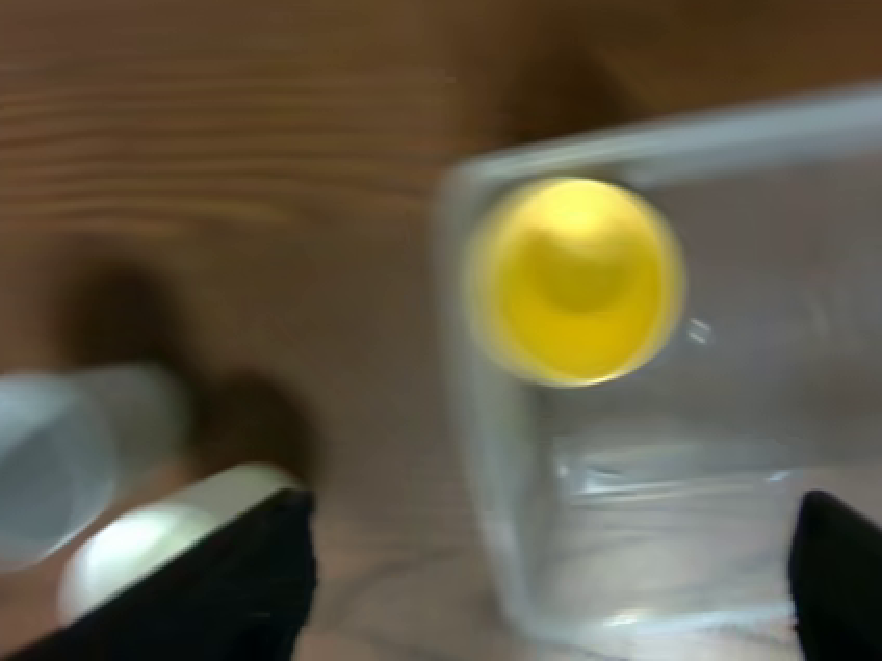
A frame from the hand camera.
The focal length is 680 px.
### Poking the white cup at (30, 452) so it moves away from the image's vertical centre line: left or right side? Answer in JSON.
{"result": "right"}

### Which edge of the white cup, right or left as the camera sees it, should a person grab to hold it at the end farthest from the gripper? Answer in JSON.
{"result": "left"}

